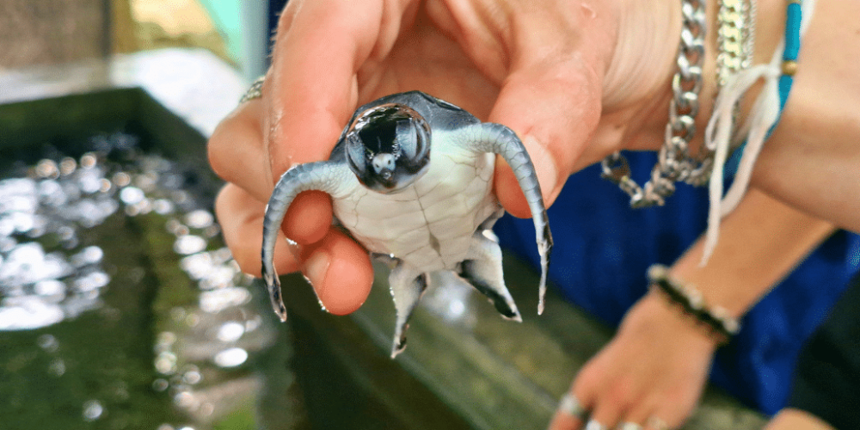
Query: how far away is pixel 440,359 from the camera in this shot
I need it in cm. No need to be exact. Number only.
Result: 48
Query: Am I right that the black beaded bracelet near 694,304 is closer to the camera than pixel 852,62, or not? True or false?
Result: False
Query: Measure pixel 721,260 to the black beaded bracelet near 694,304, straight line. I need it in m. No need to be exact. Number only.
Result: 0.03
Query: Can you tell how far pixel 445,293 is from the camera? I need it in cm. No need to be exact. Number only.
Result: 50
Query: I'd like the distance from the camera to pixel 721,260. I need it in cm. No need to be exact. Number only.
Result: 43
